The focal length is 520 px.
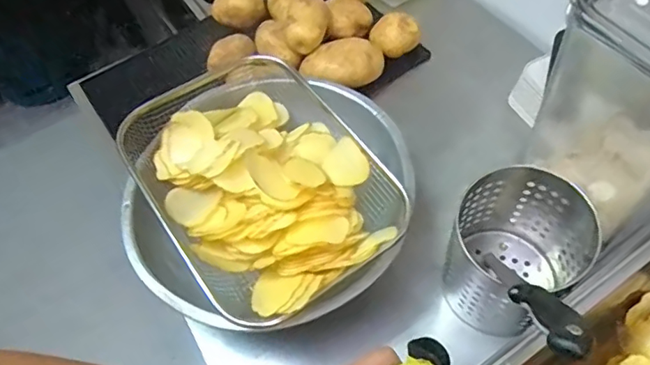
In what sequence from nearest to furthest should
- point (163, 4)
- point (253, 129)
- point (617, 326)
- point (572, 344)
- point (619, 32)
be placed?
1. point (572, 344)
2. point (619, 32)
3. point (617, 326)
4. point (253, 129)
5. point (163, 4)

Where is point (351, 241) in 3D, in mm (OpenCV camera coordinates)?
(25, 55, 492)

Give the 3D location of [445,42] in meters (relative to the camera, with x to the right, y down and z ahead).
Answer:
(0.183, -0.213, 0.798)

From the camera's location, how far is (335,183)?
1.770ft

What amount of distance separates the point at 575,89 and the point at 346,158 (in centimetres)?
28.6

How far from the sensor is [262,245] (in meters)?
0.498

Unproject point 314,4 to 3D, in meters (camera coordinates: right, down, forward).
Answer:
(-0.013, -0.237, 0.697)

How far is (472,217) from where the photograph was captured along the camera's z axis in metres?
0.542

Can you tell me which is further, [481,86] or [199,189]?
[481,86]

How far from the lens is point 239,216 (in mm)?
516

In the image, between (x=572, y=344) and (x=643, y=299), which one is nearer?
(x=572, y=344)

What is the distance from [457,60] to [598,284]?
471 millimetres

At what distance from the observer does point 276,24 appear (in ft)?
2.325

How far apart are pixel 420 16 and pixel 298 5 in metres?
0.221

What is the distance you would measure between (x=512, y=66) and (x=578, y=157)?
0.258 metres

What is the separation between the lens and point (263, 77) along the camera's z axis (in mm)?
618

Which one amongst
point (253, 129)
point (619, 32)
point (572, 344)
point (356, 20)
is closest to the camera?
point (572, 344)

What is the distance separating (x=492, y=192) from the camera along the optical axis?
50.3 centimetres

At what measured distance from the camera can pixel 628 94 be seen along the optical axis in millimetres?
593

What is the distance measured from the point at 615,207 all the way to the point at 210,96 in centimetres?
44.2

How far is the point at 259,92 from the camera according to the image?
61.5cm

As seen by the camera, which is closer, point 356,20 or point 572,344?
point 572,344

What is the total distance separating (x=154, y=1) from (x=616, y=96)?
109.0 cm
